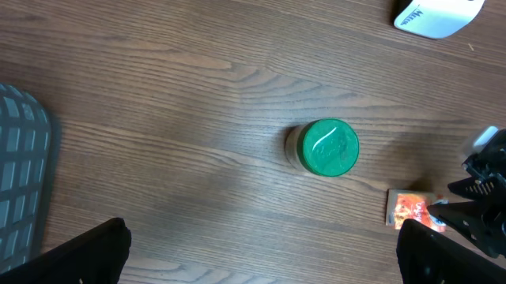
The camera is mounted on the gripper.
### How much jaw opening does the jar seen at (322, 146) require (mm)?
61

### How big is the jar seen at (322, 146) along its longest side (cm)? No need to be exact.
9

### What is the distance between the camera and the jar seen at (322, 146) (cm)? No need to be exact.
28

